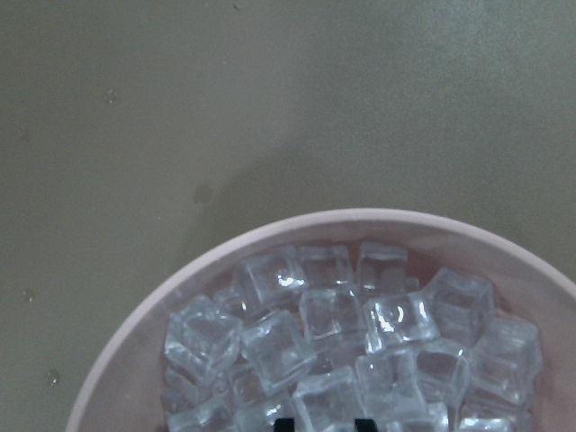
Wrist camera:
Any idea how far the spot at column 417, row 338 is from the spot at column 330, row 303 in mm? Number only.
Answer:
38
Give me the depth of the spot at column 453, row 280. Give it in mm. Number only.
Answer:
175
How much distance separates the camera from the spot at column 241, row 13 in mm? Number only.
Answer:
228
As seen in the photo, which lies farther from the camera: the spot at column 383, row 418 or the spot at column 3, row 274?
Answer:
spot at column 3, row 274
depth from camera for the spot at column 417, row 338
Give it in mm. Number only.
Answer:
171
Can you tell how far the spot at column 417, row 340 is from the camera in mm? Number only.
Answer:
172
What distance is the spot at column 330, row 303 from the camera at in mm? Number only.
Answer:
173
